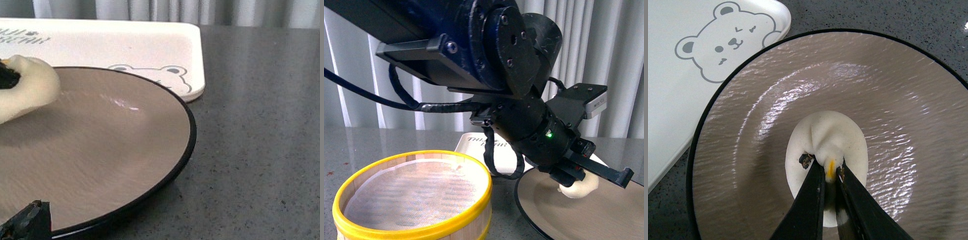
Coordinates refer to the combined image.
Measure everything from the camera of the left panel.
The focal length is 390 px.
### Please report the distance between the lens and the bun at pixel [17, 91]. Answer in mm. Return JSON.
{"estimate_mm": 286}

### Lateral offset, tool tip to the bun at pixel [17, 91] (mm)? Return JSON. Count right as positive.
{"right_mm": -121}

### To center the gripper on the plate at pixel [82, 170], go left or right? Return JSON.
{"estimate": "left"}

